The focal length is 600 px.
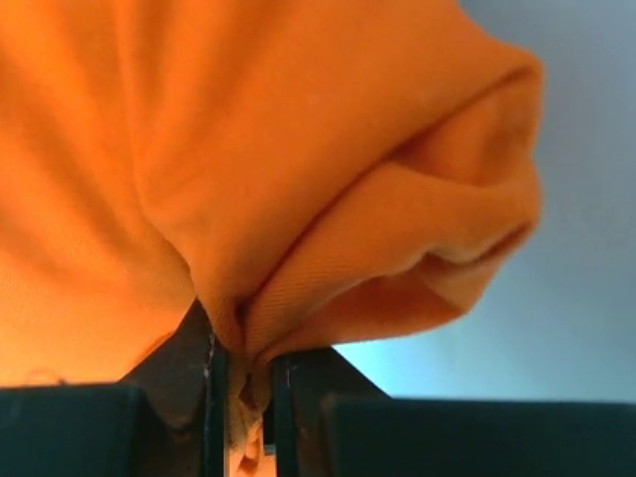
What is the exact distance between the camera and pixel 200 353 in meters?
0.095

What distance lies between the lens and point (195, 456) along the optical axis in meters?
0.061

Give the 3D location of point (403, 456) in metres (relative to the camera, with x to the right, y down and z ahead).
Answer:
(0.005, 0.012, 0.033)

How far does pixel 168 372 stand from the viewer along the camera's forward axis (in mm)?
87

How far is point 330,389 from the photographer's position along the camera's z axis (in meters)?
0.083

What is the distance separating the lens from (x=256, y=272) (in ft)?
0.313

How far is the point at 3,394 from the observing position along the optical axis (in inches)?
1.31

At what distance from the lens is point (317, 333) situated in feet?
0.333

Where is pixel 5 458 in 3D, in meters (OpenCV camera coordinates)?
(-0.017, 0.012, 0.031)

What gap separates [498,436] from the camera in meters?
0.034

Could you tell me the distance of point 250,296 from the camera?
9.7 cm

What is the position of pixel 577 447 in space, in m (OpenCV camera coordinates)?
(0.014, 0.011, 0.034)
